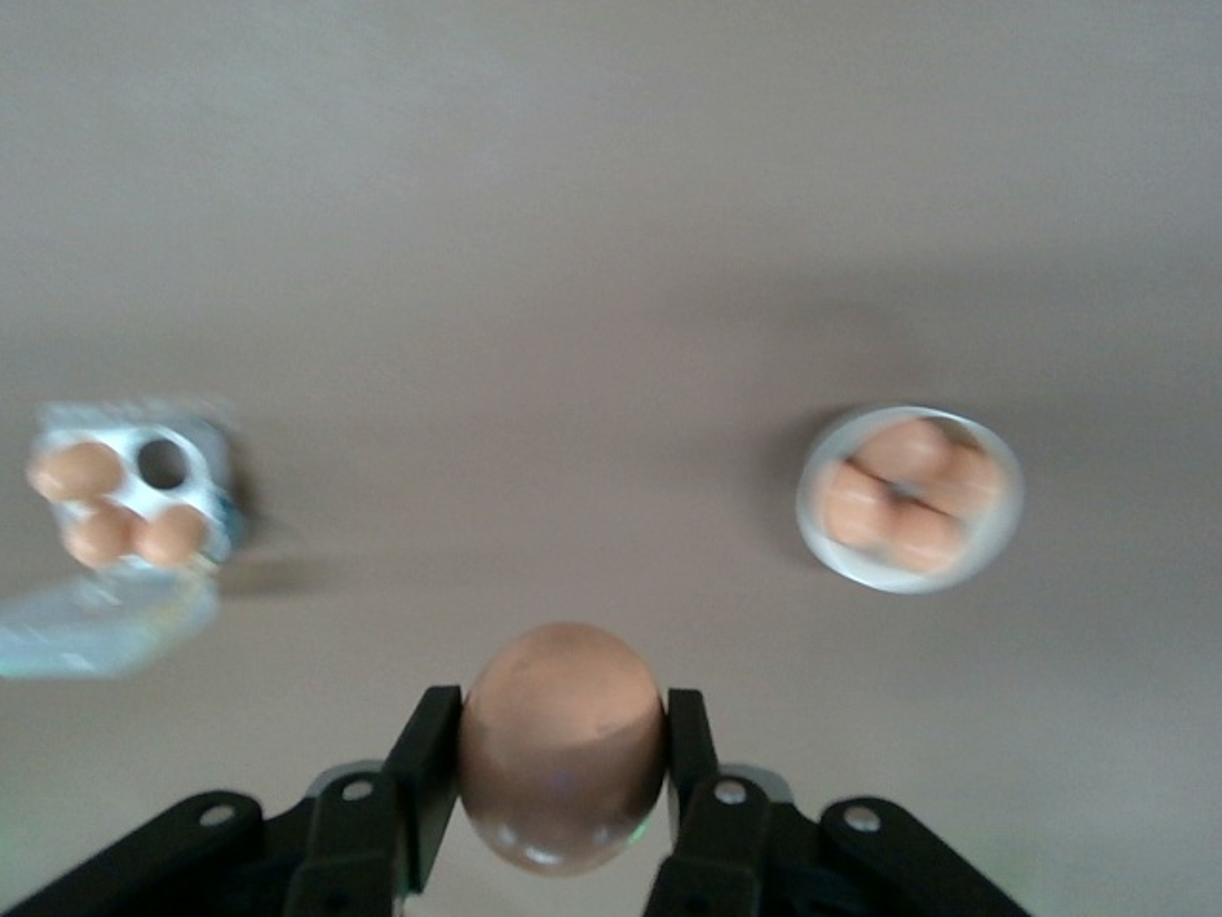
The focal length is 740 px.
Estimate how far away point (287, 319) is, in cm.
45.8
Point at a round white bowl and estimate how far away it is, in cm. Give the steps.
Position in the image: (953, 560)
Edge pixels: (883, 591), (935, 409)
Size in the image = sqrt((935 - 883)^2 + (591 - 409)^2) = 189 px
Real size: about 11.8 cm
Distance from the camera = focal length * real size / size in the image = 740 * 11.8 / 189 = 46.2 cm
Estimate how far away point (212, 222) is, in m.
0.437
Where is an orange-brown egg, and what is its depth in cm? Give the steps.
Position in the image: (560, 774)
Edge pixels: (562, 623), (562, 874)
Size in the image = 874 - 623 = 251 px
Real size: about 4.9 cm
Distance from the camera = focal length * real size / size in the image = 740 * 4.9 / 251 = 14.4 cm
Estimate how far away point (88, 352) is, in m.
0.471
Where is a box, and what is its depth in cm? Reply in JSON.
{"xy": [130, 488], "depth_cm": 46.1}
